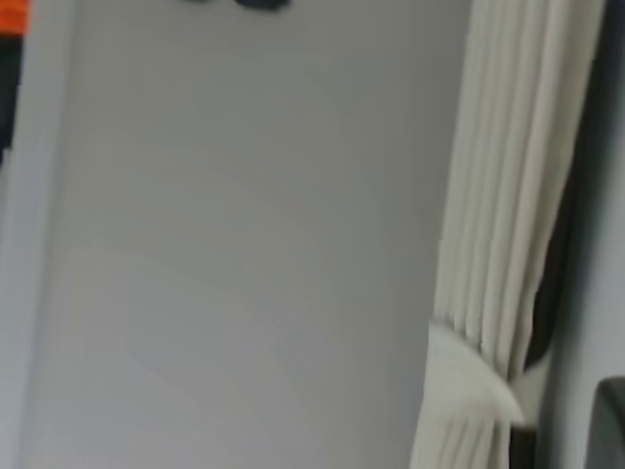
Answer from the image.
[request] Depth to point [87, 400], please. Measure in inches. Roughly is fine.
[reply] Its depth is about 55in.
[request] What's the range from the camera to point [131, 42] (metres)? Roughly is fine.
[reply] About 1.38m from the camera.
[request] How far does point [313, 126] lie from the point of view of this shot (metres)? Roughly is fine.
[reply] It's 1.38m away.
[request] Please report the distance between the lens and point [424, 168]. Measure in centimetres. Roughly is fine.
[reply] Estimated at 138cm.
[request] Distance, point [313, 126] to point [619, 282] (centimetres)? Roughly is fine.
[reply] Looks like 53cm.
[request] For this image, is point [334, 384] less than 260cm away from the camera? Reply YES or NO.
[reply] YES
